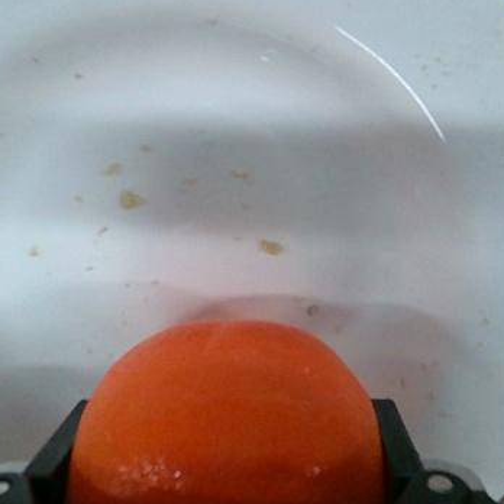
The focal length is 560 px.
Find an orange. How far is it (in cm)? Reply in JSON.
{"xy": [229, 435], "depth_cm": 11.3}
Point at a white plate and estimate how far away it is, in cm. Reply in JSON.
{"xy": [239, 42], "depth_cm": 15.0}
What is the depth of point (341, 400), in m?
0.13
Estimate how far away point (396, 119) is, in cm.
16.0
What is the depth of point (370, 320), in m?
0.19
